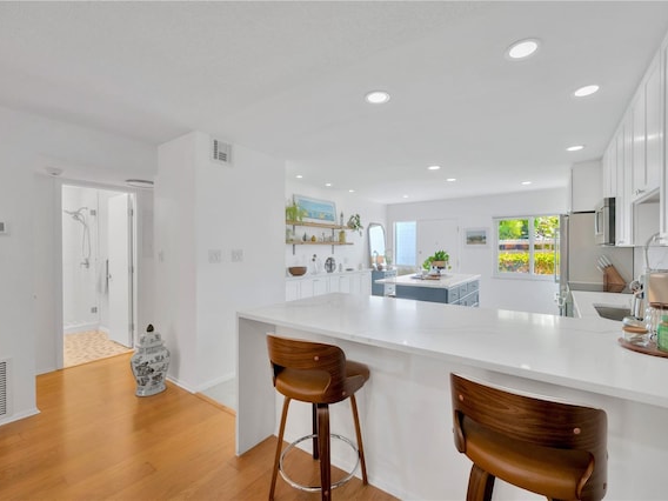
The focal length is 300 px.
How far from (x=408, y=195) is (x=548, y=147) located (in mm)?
3221

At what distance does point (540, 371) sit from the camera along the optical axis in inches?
36.7

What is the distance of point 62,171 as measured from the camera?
2968mm

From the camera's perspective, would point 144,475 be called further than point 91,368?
No

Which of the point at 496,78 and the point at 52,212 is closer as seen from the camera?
the point at 496,78

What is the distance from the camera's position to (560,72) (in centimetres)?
176

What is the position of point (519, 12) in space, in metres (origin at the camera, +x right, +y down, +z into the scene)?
(0.83, -1.07, 1.32)

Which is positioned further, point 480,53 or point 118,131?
point 118,131

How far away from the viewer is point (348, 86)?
1995 millimetres

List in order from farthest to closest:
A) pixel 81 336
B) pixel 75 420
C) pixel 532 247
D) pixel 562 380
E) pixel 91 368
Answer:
1. pixel 532 247
2. pixel 81 336
3. pixel 91 368
4. pixel 75 420
5. pixel 562 380

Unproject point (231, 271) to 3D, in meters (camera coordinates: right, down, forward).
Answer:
(-1.04, 0.21, 3.16)

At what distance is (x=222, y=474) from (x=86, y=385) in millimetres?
2097

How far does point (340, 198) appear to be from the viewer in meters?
6.24

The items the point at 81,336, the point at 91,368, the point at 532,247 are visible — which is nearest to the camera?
the point at 91,368

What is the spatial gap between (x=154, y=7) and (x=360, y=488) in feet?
8.35

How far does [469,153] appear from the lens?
133 inches

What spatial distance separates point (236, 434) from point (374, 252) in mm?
5537

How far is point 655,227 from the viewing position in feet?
6.15

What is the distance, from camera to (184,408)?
2.59 meters

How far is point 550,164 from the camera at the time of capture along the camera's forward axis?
3732 millimetres

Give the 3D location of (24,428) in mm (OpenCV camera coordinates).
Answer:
(-2227, 1286, 2320)

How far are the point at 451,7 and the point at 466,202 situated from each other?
5579 millimetres

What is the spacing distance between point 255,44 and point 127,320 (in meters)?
3.85
